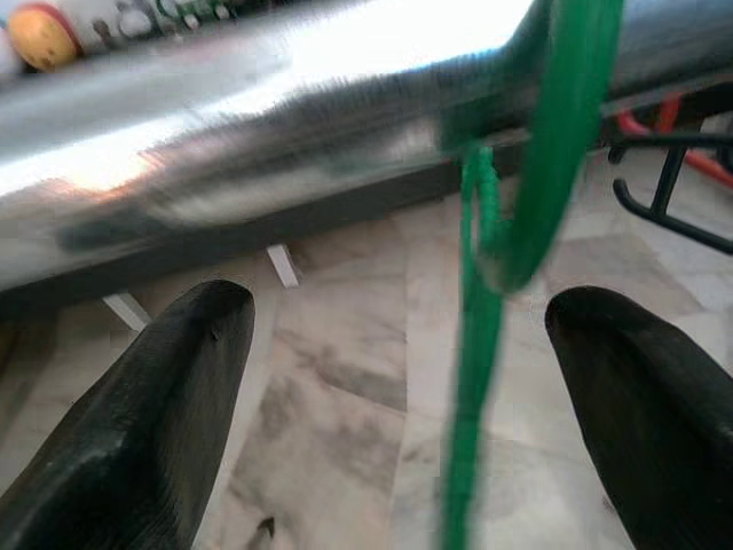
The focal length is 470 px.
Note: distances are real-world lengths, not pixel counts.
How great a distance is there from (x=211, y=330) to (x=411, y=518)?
0.790 m

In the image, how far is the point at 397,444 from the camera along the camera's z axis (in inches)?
33.08

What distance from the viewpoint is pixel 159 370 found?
0.063 meters

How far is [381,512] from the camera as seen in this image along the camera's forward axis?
0.771 m

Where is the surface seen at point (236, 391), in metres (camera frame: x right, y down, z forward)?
(-0.027, 0.024, 0.096)

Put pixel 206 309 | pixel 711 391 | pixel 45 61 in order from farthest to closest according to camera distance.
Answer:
pixel 45 61, pixel 206 309, pixel 711 391

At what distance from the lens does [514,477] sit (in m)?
0.771

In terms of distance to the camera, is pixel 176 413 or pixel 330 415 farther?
pixel 330 415

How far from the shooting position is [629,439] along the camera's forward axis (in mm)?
72

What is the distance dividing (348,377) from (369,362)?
52mm

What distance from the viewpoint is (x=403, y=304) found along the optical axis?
1044 mm

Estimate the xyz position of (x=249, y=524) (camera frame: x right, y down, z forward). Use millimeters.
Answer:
(-206, 428, 792)

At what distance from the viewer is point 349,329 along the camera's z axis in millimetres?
1022

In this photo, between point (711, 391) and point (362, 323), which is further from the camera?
point (362, 323)

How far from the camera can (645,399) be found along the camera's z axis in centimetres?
6.8

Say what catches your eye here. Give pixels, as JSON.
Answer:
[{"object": "green hanger", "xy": [487, 345]}]

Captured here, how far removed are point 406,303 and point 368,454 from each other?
0.344 metres

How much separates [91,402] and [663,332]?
83mm
